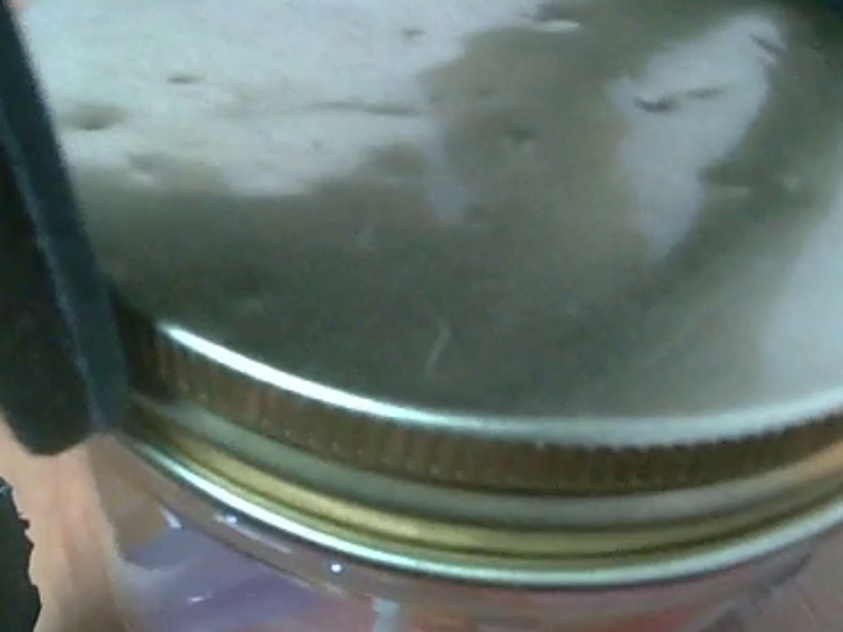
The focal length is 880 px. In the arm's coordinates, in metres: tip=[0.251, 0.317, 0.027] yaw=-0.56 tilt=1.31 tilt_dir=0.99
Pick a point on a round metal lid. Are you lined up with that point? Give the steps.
Round metal lid: pixel (431, 158)
Going straight down, the gripper lands at: (445, 547)
Offset right in the picture ~ -0.005 m
Offset up in the picture ~ 0.002 m
Picture right, in the arm's axes = (cos(yaw), sin(yaw)) = (cos(-0.56), sin(-0.56)) = (0.847, -0.531)
Picture up, in the arm's axes = (-sin(yaw), cos(yaw)) = (0.531, 0.847)
Move = offset right * picture right + offset up * picture up = -0.005 * (0.847, -0.531) + 0.002 * (0.531, 0.847) = (-0.003, 0.004) m
New position = tip + move = (0.251, 0.317) + (-0.003, 0.004) = (0.248, 0.321) m
Distance to move = sqrt((-0.003)**2 + 0.004**2) = 0.005 m
Lined up (within 0.02 m)? 0.005 < 0.02, so yes
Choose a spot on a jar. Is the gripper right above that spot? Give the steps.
Jar: pixel (552, 270)
Going straight down, the gripper lands at: (445, 547)
Offset right in the picture ~ 0.004 m
Offset up in the picture ~ -0.010 m, ignoring height (the point only appears above the landing spot because of the viewpoint)
Picture right, in the arm's axes = (cos(yaw), sin(yaw)) = (cos(-0.56), sin(-0.56)) = (0.847, -0.531)
Picture up, in the arm's axes = (-sin(yaw), cos(yaw)) = (0.531, 0.847)
Move = offset right * picture right + offset up * picture up = 0.004 * (0.847, -0.531) + (-0.010) * (0.531, 0.847) = (-0.002, -0.011) m
New position = tip + move = (0.251, 0.317) + (-0.002, -0.011) = (0.249, 0.306) m
Distance to move = sqrt((-0.002)**2 + (-0.011)**2) = 0.011 m
Lined up (within 0.02 m)? 0.011 < 0.02, so yes
